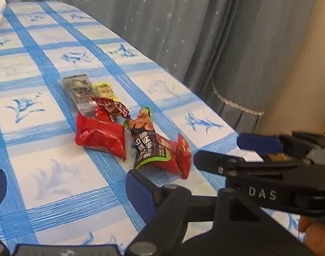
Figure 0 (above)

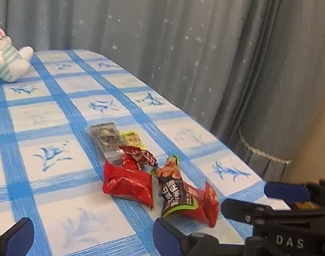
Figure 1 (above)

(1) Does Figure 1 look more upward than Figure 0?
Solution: yes
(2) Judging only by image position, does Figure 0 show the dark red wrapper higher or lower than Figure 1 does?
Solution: higher
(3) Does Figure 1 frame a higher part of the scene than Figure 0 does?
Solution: yes
